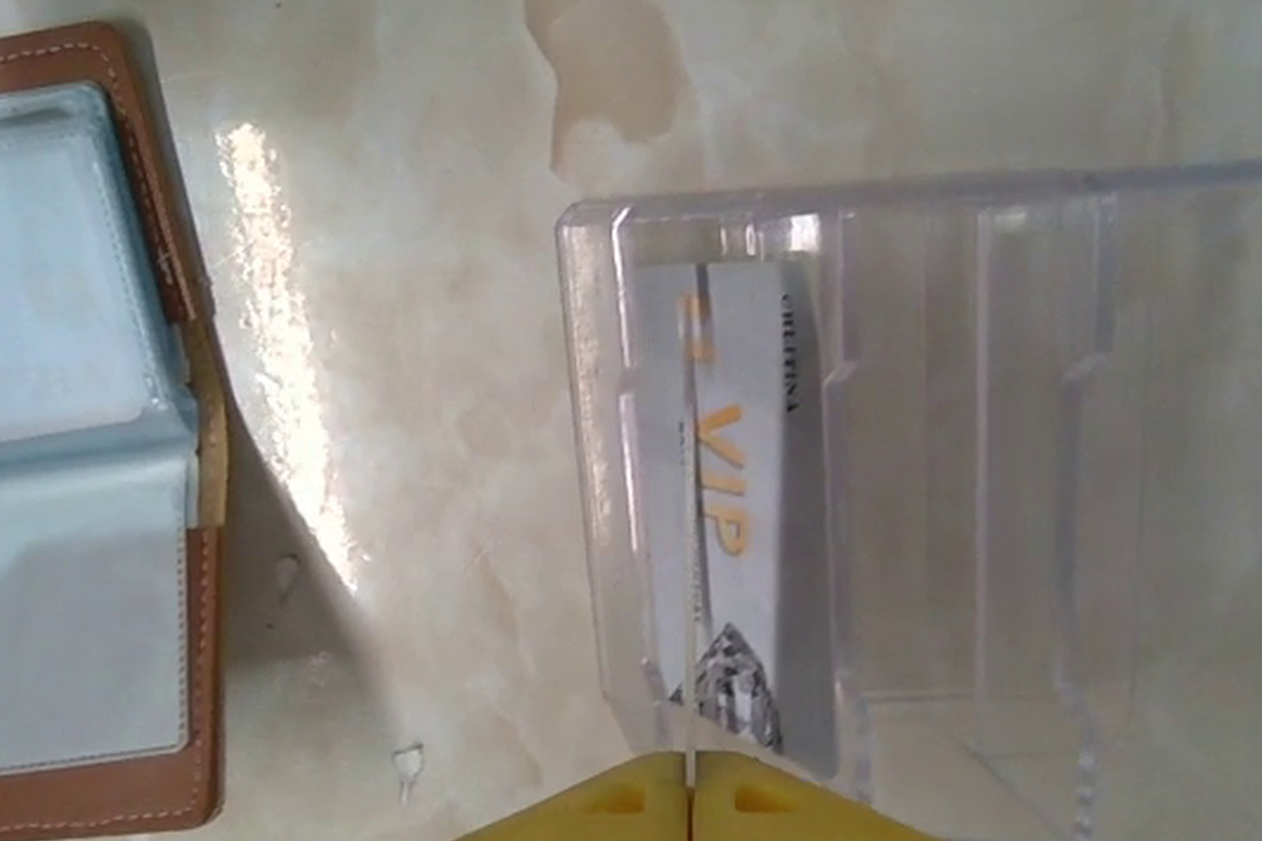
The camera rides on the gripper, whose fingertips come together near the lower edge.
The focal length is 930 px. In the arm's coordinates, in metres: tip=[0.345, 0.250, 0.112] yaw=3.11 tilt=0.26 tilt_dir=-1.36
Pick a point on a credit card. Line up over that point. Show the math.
Credit card: pixel (747, 490)
Spot straight below the gripper: (716, 570)
Error right in the picture ≈ 0.006 m
Error up in the picture ≈ 0.015 m
Picture right, in the arm's axes = (cos(yaw), sin(yaw)) = (cos(3.11), sin(3.11)) = (-1.000, 0.032)
Picture up, in the arm's axes = (-sin(yaw), cos(yaw)) = (-0.032, -1.000)
Move = error right × picture right + error up × picture up = 0.006 × (-1.000, 0.032) + 0.015 × (-0.032, -1.000) = (-0.006, -0.015) m
Target = tip + move = (0.345, 0.250) + (-0.006, -0.015) = (0.339, 0.235) m
Distance to move = √((-0.006)² + (-0.015)²) = 0.016 m
Already lined up (within 0.02 m)? 0.016 < 0.02, so yes
